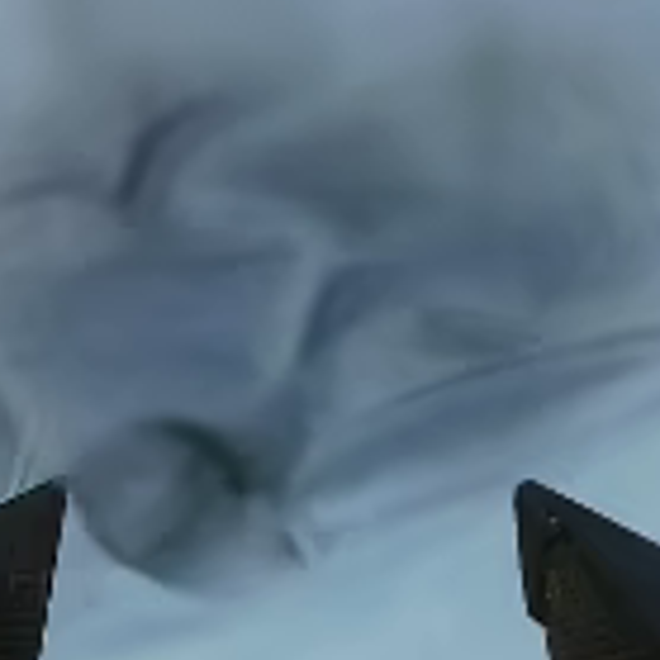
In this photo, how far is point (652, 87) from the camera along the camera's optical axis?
0.217 metres

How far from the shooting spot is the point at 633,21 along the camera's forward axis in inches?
8.24

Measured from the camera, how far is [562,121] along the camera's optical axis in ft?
0.706

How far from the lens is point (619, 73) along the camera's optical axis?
0.214m

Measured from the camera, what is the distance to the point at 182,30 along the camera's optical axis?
190mm

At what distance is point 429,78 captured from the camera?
205 millimetres

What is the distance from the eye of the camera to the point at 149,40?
0.189 metres

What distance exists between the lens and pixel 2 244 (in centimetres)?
20.0

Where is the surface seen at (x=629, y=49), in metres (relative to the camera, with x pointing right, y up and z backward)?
(0.055, 0.052, -0.212)

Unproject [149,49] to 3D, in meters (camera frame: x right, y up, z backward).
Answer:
(-0.030, 0.047, -0.190)

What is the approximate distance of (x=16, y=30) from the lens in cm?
18.3
